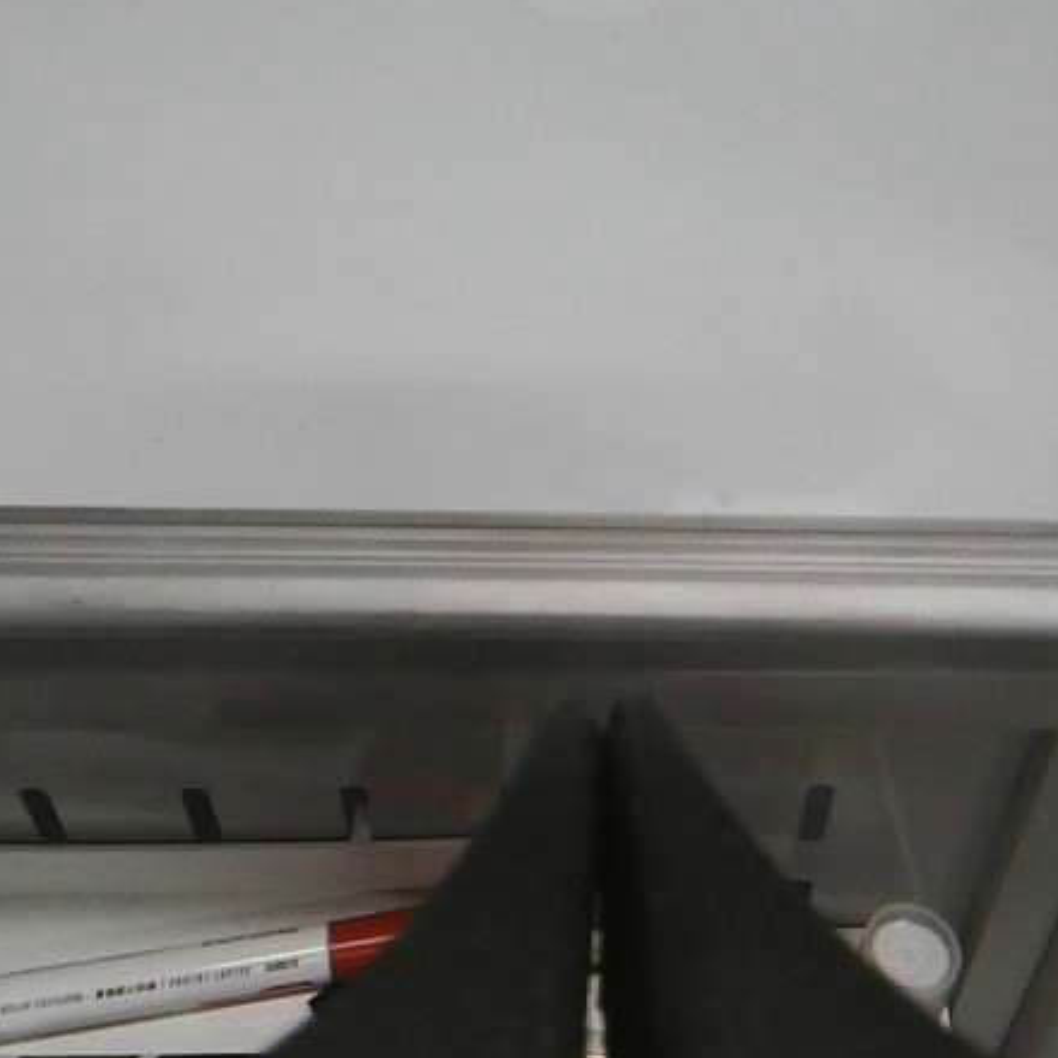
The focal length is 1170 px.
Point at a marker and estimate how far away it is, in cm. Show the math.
Pixel: (265, 963)
Endpoints: (129, 956), (140, 1017)
Apparent span = sqrt((140 - 129)**2 + (1017 - 956)**2) = 62 px
Actual span ~ 1.4 cm
Depth = focal length * actual span / apparent span = 1170 * 1.4 / 62 = 26.4 cm
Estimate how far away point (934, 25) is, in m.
0.211
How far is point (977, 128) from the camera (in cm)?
20.9
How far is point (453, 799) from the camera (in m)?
0.310
